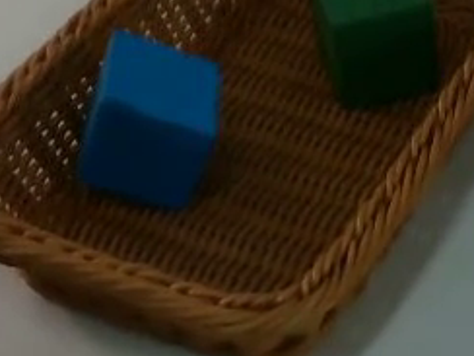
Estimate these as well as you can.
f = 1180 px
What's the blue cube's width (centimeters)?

5.1

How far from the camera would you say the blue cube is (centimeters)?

50.5

